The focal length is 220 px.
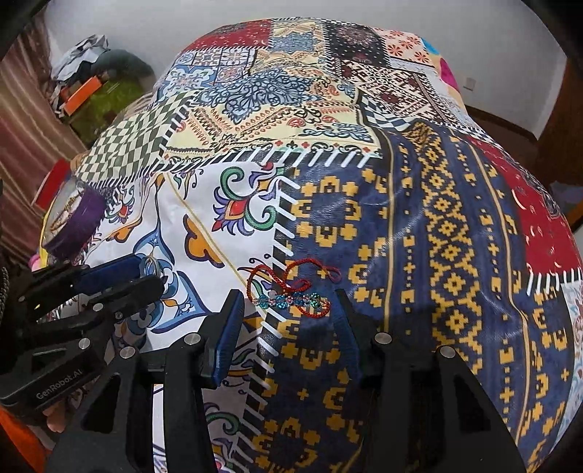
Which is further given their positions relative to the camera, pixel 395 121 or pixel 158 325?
pixel 395 121

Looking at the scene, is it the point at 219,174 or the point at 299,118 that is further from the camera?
the point at 299,118

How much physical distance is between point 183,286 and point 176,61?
579 millimetres

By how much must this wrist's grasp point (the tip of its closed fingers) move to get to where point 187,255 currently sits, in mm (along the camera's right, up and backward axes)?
(-66, 26, -13)

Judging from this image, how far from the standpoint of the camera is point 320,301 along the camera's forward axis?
12.0 centimetres

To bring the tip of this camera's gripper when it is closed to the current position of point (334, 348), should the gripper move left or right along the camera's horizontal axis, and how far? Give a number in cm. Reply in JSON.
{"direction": "right", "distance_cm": 2.5}

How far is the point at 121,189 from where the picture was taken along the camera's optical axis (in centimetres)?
19.3

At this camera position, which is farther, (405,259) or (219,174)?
(219,174)

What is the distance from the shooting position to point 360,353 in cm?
7.0

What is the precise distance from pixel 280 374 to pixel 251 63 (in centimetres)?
54.7

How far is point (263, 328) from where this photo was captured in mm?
117

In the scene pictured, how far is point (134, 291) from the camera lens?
114 millimetres

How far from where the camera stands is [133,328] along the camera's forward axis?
121 millimetres

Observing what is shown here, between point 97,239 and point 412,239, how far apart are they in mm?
259

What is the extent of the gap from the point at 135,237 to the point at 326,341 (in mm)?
161

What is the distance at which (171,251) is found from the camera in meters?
0.144

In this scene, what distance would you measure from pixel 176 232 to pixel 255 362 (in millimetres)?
99

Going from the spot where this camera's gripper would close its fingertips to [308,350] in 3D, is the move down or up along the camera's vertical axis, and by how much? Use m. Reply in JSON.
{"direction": "down", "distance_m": 0.022}

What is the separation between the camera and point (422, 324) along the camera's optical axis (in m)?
0.084

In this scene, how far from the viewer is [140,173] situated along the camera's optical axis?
17.1 cm

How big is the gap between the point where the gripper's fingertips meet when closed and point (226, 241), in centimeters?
5.3

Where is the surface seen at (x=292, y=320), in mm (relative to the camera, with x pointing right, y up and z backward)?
(4, -43, -118)

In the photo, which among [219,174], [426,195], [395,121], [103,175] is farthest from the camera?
[103,175]

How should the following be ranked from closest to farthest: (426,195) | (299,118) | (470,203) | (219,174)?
(470,203) < (426,195) < (219,174) < (299,118)

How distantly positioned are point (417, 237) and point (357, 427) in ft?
0.337

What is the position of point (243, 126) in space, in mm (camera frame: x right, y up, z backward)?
(-34, 95, -169)

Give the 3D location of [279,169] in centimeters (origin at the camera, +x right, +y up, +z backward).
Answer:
(-0.3, 4.5, -13.7)
